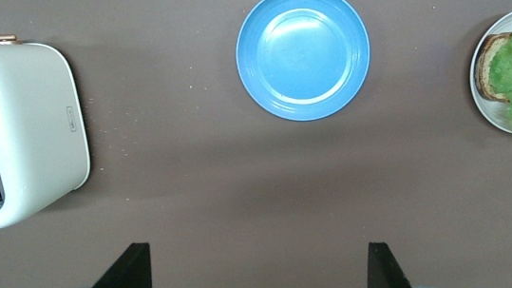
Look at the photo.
end effector lateral offset to the blue plate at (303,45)	Right by 0.039 meters
distance, fingertips to the toaster	0.411 meters
tool tip to the blue plate along axis	0.410 meters
Image vertical correction to aim the jaws at the blue plate	Up
